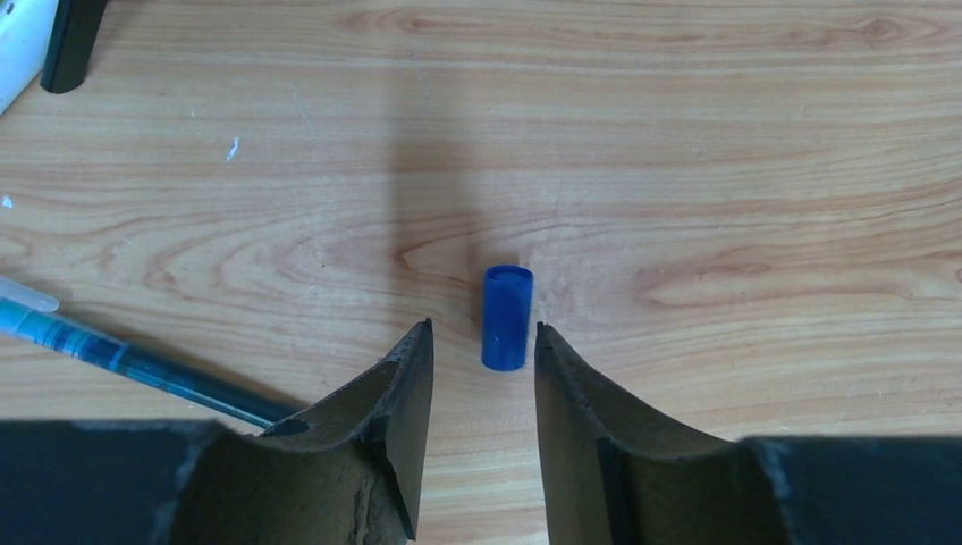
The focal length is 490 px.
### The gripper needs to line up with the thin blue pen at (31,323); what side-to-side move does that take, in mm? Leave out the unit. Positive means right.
-131

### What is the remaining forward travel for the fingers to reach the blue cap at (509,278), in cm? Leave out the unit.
1.6

